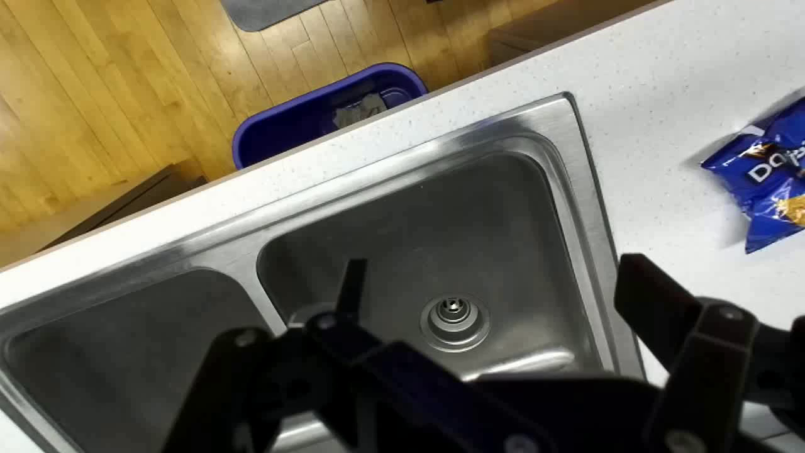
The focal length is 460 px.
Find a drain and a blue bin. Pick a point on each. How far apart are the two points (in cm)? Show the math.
Drain: at (454, 319), depth ≈ 74.8 cm
Blue bin: at (258, 137), depth ≈ 91.3 cm
Offset in the image plane ≈ 49.6 cm
Depth offset = 91.3 - 74.8 = 16.5 cm
Straight-line distance = √(offset in the image plane² + depth offset²) = √(49.6² + 16.5²) = 52.3 cm
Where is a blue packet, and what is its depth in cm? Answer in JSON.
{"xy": [758, 162], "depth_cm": 44.7}
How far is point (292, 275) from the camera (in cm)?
63.1
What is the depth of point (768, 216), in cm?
47.3
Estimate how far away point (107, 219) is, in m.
1.049
